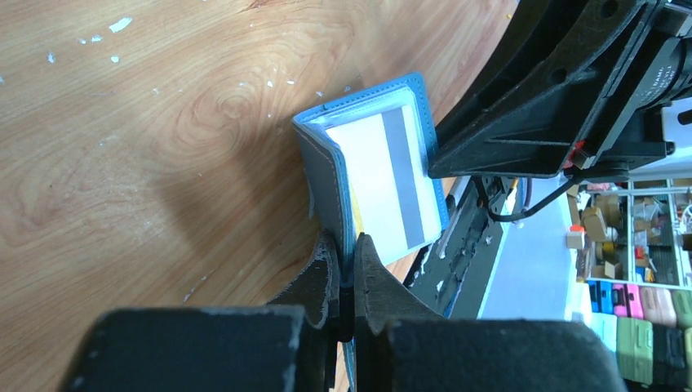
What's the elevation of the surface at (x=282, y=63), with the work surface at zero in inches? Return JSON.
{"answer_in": 0.0}
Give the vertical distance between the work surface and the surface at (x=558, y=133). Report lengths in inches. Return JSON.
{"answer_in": 4.1}
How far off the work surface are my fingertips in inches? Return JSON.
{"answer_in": 1.7}
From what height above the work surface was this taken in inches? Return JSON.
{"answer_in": 5.6}
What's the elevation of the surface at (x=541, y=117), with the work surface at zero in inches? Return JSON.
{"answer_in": 3.9}
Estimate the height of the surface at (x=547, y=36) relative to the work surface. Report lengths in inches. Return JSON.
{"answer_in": 4.1}
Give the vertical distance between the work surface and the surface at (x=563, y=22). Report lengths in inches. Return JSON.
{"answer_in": 4.4}
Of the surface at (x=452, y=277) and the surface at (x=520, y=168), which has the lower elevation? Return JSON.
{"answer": "surface at (x=452, y=277)"}
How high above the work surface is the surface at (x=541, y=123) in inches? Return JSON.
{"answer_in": 3.9}
